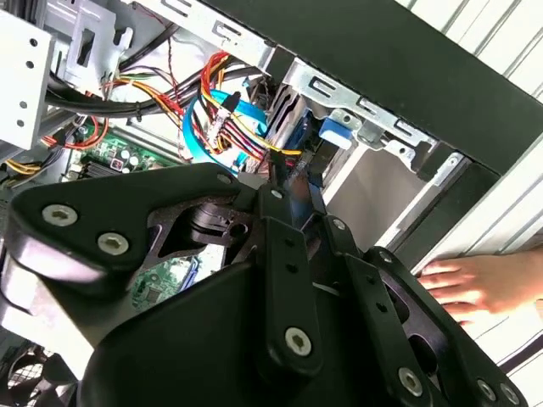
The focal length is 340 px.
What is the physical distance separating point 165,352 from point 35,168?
1.023 ft

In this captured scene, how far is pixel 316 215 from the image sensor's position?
134mm

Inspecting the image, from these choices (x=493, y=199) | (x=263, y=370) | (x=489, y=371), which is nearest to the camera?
(x=263, y=370)

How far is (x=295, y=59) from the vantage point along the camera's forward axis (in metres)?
0.146

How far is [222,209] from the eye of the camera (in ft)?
0.360

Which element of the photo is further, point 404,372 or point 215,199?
point 215,199

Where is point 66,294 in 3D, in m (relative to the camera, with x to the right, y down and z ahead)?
(-0.040, 0.018, 0.065)

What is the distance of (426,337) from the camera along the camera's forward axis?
0.322ft

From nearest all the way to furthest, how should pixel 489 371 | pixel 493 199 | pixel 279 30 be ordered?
pixel 489 371 < pixel 279 30 < pixel 493 199

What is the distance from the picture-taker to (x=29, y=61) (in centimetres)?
14.8

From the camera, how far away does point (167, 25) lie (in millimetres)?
283

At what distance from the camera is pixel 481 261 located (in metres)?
0.407

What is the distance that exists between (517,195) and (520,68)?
147mm

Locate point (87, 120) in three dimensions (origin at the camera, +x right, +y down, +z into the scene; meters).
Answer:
(-0.171, -0.076, 0.312)

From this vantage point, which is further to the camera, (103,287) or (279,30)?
(279,30)

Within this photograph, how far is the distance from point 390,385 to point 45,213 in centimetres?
7.5

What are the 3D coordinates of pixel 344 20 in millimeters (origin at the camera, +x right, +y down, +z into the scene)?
(30, -73, 135)

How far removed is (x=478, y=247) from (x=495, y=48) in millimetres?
235

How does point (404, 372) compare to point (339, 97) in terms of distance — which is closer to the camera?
point (404, 372)

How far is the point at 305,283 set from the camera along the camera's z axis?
81 mm

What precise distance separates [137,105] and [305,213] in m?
0.189

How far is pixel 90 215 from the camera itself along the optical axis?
0.232ft

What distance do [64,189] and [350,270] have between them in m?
0.075
